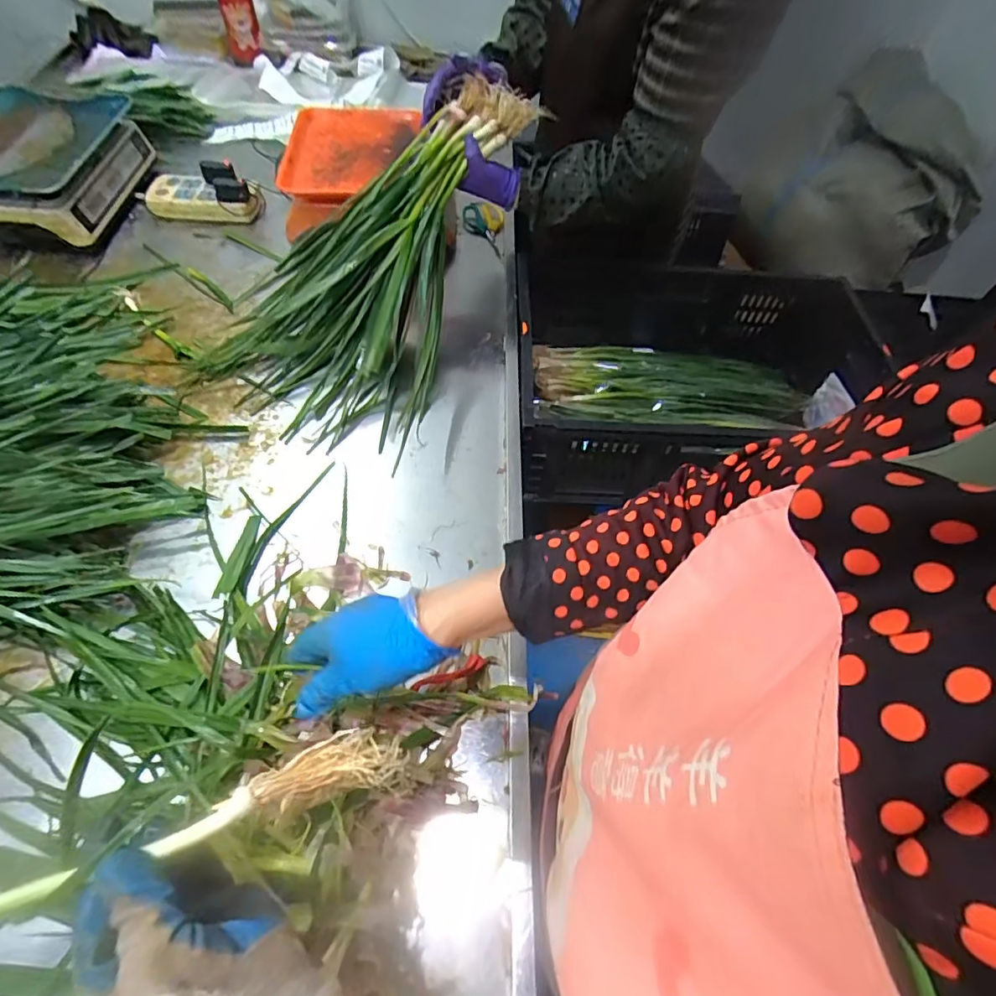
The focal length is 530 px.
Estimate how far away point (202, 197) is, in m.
0.936
